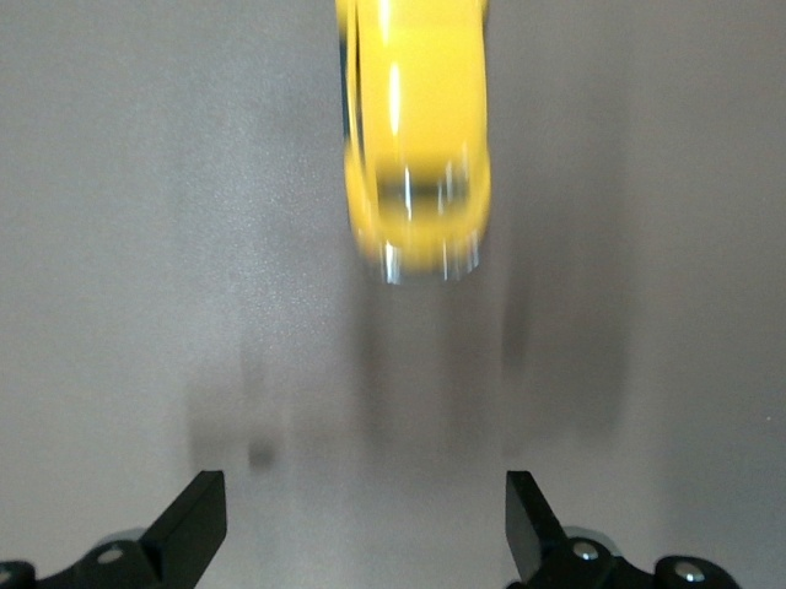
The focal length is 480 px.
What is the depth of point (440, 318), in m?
0.170
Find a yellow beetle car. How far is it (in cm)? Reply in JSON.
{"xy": [413, 54], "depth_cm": 11.7}
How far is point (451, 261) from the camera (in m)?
0.132
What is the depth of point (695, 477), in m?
0.184
